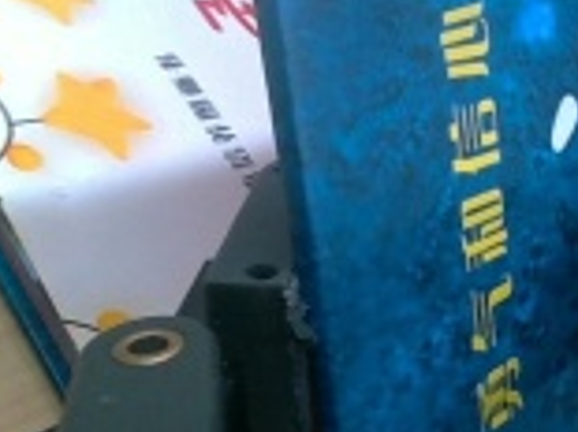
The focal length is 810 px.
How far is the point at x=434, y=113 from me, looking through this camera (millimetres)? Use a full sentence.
The depth of the point at x=434, y=113 is 79 millimetres.
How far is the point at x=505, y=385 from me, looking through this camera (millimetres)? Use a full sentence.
The depth of the point at x=505, y=385 is 86 millimetres.
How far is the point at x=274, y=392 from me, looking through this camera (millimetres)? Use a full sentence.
The depth of the point at x=274, y=392 is 76 millimetres.
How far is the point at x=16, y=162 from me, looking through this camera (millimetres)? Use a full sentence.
The depth of the point at x=16, y=162 is 146 millimetres.
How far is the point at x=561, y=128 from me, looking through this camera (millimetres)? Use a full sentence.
The depth of the point at x=561, y=128 is 90 millimetres.
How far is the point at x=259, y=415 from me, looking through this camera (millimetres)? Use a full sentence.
The depth of the point at x=259, y=415 is 77 millimetres.
